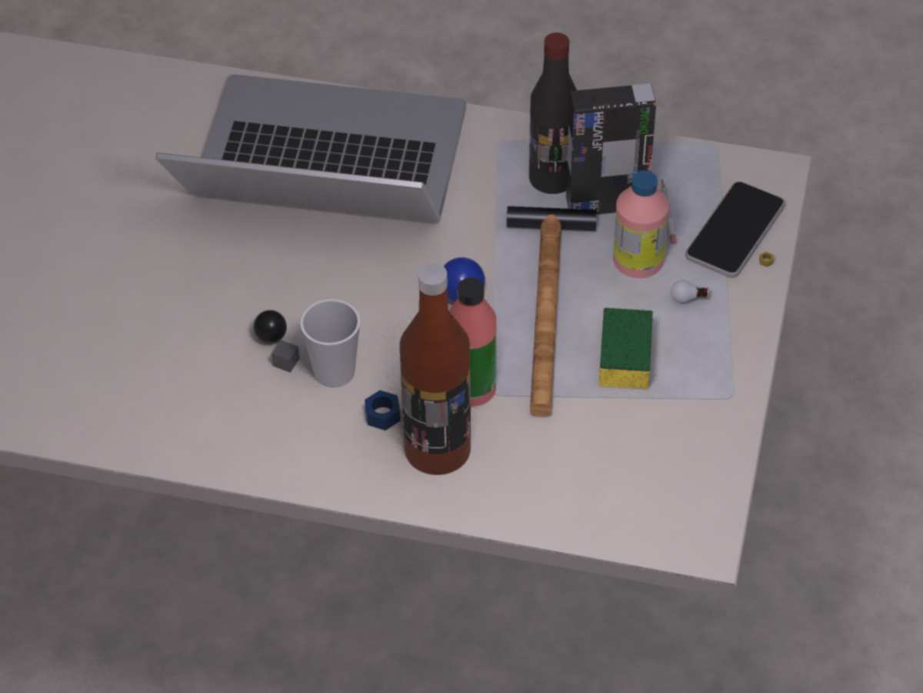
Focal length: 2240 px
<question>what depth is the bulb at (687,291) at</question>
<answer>2.67 m</answer>
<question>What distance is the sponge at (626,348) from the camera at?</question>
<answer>2.59 m</answer>
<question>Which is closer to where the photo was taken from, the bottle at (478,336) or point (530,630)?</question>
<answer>the bottle at (478,336)</answer>
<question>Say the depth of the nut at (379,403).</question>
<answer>2.59 m</answer>
